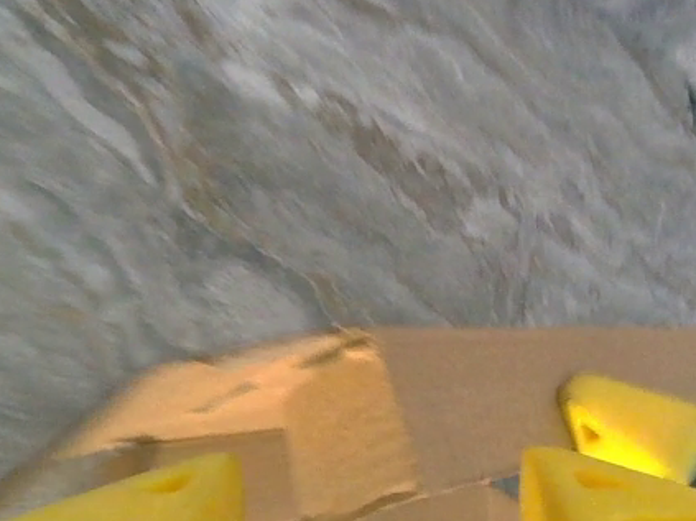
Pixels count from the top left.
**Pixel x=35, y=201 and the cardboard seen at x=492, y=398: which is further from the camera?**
Probably pixel x=35, y=201.

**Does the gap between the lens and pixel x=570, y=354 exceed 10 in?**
Nope.

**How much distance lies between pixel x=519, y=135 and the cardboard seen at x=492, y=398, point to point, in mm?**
I'd say 332 mm.

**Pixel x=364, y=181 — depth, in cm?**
Pixel x=364, y=181 sits about 34.7 cm away.

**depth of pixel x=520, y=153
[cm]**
Roughly 44.8 cm.

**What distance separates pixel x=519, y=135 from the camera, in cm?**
Close to 45.3 cm.

